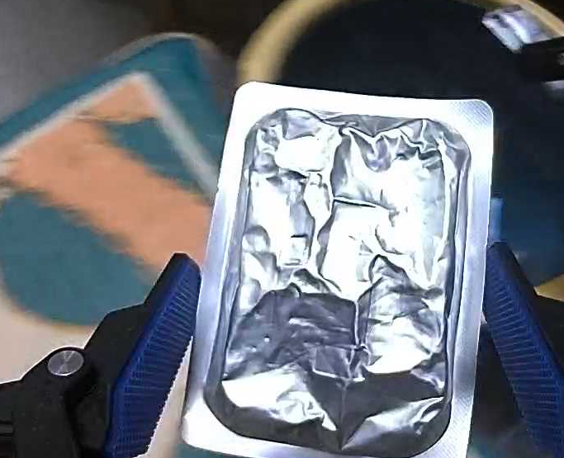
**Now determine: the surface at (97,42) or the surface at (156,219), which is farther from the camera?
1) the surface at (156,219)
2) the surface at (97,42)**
2

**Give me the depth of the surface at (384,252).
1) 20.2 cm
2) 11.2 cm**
2

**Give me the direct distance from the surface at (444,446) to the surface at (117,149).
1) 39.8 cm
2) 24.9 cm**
2

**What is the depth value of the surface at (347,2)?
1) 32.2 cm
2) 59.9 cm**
1

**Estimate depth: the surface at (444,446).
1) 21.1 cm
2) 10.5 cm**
2

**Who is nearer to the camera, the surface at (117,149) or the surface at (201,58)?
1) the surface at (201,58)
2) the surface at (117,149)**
2

